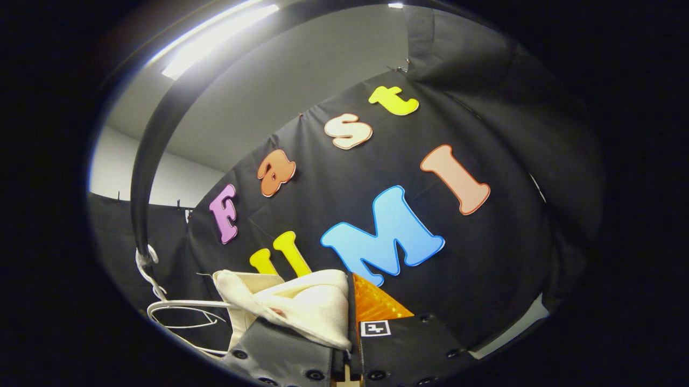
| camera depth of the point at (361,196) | 63 centimetres |
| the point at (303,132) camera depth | 81 centimetres |
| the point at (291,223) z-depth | 67 centimetres |
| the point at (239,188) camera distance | 81 centimetres |
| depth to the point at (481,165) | 52 centimetres |
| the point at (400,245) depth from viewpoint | 54 centimetres |
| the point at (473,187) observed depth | 51 centimetres |
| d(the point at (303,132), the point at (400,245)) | 74 centimetres |
